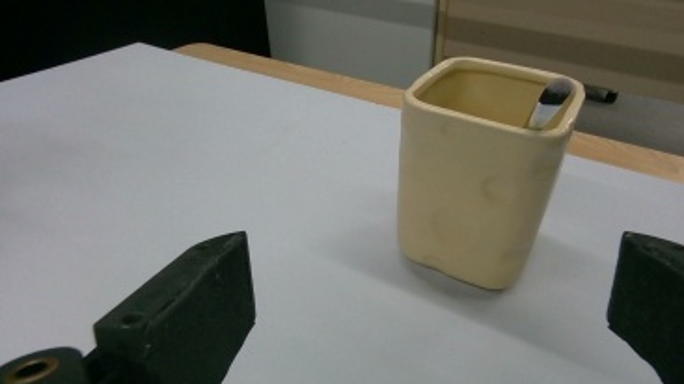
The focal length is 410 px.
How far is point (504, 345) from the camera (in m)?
0.216
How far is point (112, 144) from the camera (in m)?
0.369
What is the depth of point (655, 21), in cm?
109.5
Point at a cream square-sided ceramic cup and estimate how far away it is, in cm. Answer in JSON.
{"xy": [481, 163], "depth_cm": 18.7}
